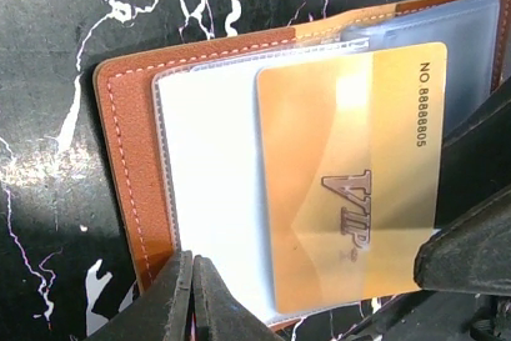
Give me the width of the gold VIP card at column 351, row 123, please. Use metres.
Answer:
0.051 metres
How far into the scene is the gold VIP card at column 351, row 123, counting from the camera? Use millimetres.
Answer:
141 millimetres
